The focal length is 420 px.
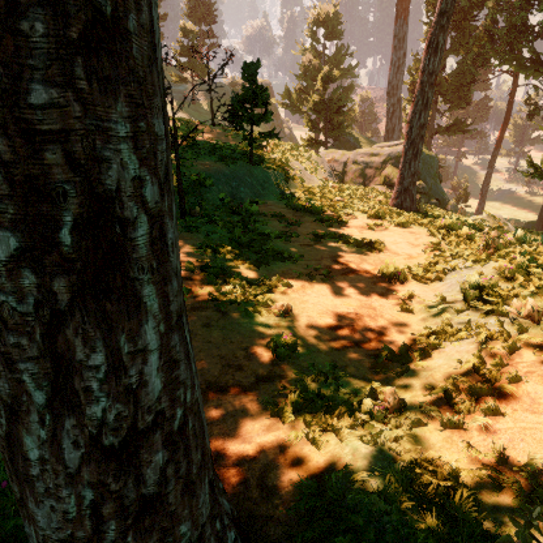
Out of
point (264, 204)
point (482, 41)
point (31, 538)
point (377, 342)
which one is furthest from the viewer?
point (482, 41)

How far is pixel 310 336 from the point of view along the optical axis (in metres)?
6.56

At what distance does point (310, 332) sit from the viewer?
6689 mm

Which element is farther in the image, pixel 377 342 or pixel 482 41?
pixel 482 41

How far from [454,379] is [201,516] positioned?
367 cm

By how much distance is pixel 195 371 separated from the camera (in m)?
2.43

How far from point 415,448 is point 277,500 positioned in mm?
1504

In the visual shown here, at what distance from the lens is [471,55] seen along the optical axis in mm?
33586

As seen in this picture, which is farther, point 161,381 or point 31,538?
point 31,538

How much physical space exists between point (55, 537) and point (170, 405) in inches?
32.7

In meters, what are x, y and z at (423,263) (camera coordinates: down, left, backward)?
(-0.21, -3.76, -9.84)

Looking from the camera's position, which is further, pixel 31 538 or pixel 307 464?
pixel 307 464

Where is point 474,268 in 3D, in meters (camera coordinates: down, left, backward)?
(-0.07, -4.24, -8.21)

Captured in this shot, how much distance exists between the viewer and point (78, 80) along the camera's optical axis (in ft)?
4.59

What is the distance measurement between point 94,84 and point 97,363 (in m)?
1.07

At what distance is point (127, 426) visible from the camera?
201cm

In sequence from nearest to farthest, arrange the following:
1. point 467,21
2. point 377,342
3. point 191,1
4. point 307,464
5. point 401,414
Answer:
point 307,464
point 401,414
point 377,342
point 467,21
point 191,1

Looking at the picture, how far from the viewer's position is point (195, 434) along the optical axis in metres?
2.40

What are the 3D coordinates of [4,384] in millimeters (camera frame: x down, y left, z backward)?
(458, 1067, -1872)

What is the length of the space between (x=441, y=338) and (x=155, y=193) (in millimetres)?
5454

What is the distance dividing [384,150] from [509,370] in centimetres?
2345

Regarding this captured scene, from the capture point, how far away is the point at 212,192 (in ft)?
45.4

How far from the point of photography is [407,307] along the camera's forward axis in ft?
24.3
